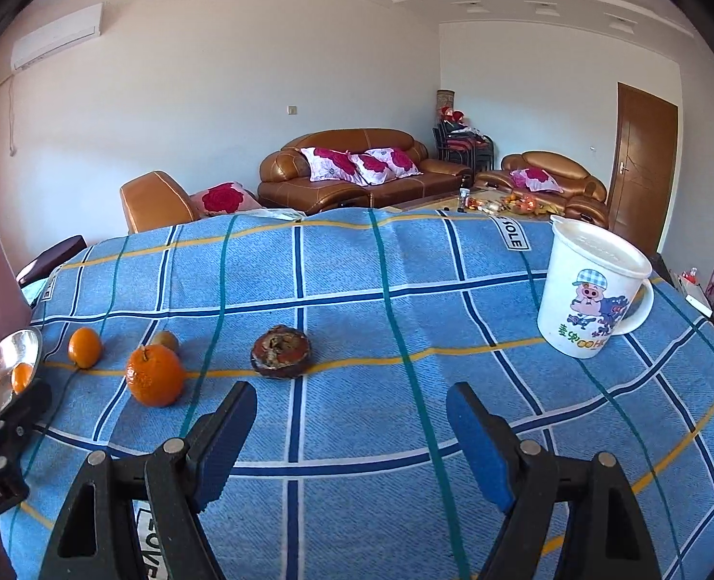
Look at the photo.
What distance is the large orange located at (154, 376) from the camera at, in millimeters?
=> 160 mm
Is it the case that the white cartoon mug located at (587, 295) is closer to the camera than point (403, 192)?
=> Yes
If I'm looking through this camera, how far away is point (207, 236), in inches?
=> 11.4 in
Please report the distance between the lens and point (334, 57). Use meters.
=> 2.372 m
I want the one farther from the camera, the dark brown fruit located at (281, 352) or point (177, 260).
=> Point (177, 260)
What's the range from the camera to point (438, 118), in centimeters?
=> 354.5 cm
